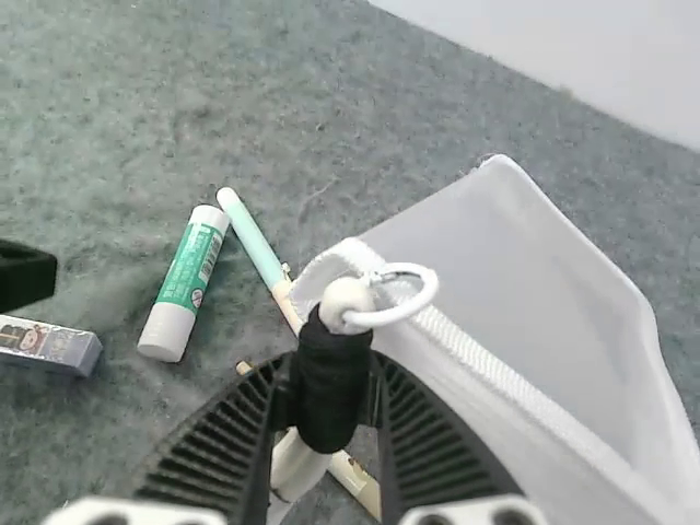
> What is the depth value of the point at x=373, y=159? Roughly is fine.
353 mm
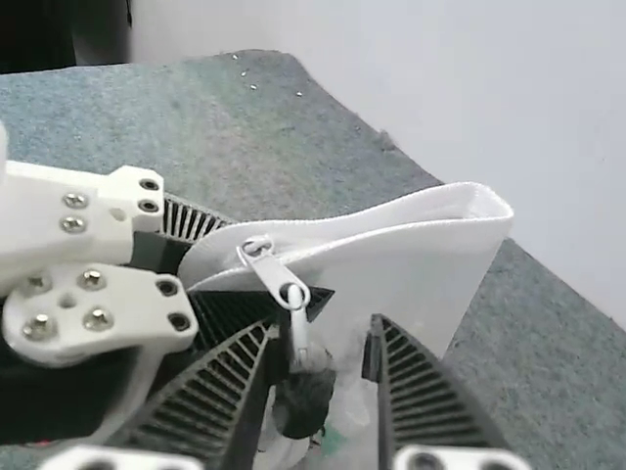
> What is the depth value of the point at x=573, y=117? Roughly is fine.
446 mm
